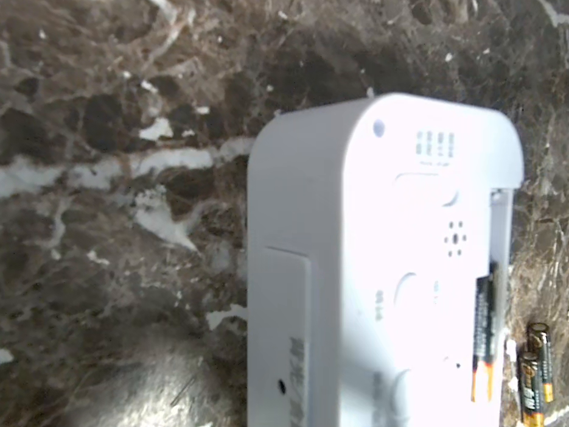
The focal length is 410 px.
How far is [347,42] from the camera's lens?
0.484 ft

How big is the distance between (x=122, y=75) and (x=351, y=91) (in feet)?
0.261

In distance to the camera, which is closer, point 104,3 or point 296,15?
point 104,3

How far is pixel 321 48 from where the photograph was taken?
141 mm

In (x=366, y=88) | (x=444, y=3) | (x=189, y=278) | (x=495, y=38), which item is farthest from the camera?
(x=495, y=38)

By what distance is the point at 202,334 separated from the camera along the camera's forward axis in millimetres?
120

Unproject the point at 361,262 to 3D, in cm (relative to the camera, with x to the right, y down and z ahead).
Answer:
(1.7, 1.0, 9.1)

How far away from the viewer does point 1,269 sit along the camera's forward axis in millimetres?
90

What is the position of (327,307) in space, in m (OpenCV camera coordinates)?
(0.009, 0.020, 0.093)

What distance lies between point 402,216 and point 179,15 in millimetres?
77

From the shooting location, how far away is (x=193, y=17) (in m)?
0.115

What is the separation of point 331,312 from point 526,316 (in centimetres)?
19.4

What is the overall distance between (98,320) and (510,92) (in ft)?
0.686

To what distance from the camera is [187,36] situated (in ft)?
0.373

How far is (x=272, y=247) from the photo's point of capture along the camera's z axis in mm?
110

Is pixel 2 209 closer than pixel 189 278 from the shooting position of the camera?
Yes

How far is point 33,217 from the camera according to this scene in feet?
0.307

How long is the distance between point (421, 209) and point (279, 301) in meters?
0.042

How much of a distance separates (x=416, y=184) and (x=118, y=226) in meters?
0.076

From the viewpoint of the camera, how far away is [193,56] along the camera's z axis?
115 millimetres

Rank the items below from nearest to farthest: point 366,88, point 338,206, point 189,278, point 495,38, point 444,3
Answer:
1. point 338,206
2. point 189,278
3. point 366,88
4. point 444,3
5. point 495,38

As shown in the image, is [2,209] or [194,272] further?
[194,272]

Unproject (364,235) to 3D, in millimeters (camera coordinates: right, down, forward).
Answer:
(17, 5, 91)
